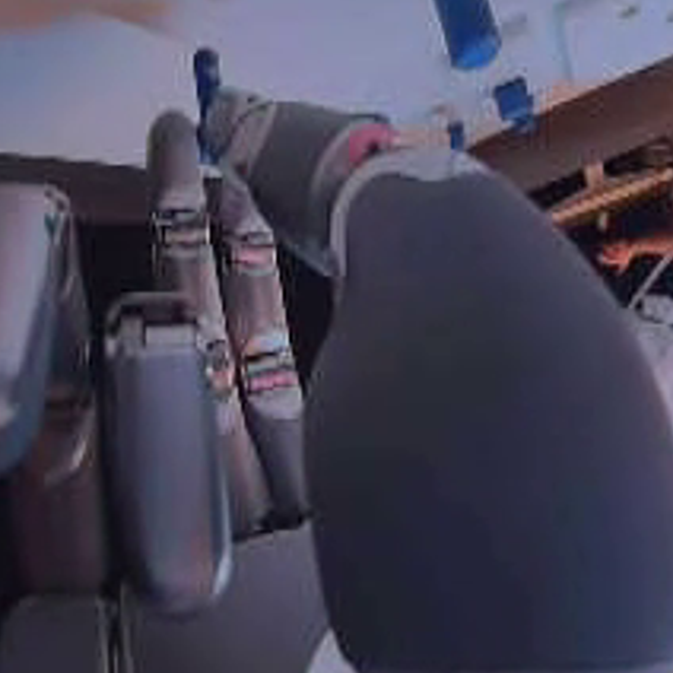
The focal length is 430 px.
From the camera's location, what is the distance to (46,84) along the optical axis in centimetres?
13.4

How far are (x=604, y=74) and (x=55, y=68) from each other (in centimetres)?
35.0

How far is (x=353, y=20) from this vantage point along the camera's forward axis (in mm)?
156

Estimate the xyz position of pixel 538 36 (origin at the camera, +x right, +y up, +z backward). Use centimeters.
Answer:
(11.3, 13.0, -19.5)

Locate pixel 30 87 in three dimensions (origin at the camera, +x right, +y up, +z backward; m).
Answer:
(-0.123, 0.076, -0.131)

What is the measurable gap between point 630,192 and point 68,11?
171.0 cm

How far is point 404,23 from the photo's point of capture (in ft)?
0.540

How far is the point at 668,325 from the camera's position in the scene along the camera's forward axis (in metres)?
0.306

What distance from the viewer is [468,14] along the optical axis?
0.346ft

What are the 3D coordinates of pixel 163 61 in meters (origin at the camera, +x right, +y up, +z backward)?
(-0.071, 0.088, -0.149)

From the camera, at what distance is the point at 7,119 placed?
0.140m

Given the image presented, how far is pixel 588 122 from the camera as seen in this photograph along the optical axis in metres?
0.389

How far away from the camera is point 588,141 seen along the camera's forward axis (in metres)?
0.464

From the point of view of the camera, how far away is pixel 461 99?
0.255 metres
